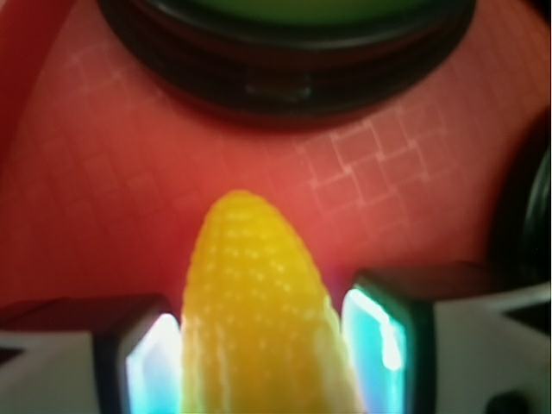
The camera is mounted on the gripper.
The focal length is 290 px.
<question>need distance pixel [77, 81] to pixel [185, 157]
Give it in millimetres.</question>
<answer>About 33 mm.</answer>
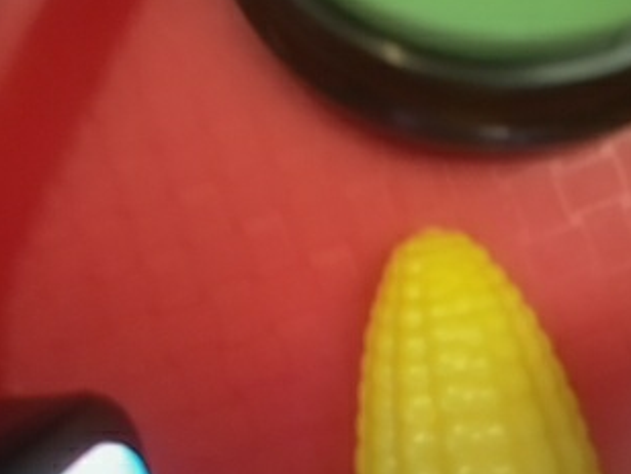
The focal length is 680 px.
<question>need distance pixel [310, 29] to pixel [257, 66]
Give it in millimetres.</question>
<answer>About 19 mm.</answer>
